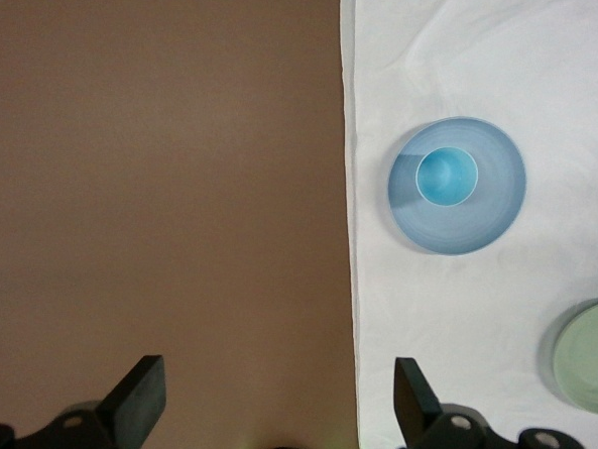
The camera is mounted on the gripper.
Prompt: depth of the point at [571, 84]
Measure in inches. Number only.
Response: 21.3

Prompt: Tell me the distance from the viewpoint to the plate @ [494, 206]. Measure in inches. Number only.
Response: 22.5

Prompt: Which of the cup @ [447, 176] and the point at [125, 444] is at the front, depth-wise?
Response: point at [125, 444]

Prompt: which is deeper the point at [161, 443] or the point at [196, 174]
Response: point at [161, 443]

